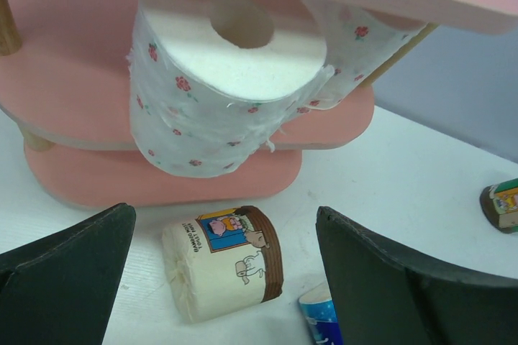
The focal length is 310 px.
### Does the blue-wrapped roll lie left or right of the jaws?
right

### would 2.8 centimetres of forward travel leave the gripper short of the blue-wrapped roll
yes

